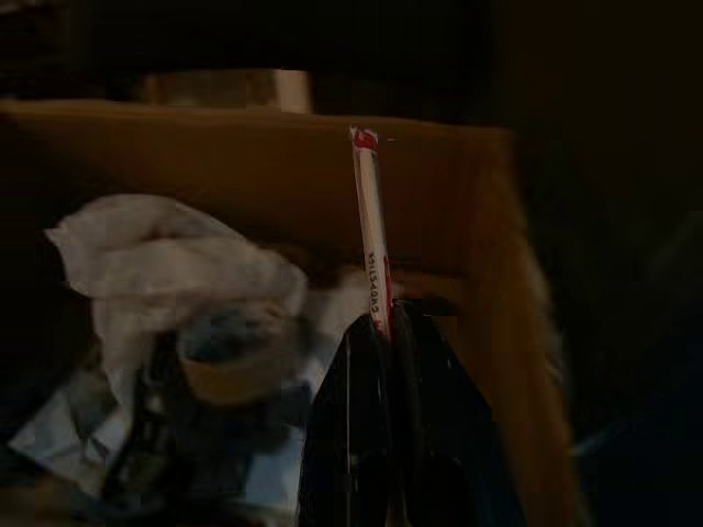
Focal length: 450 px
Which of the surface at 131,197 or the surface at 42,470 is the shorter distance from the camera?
The surface at 42,470.

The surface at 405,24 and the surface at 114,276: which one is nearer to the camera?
The surface at 114,276.

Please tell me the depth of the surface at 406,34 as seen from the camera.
44.3 cm.

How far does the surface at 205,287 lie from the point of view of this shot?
34.3 cm.

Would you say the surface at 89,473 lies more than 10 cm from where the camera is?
Yes.

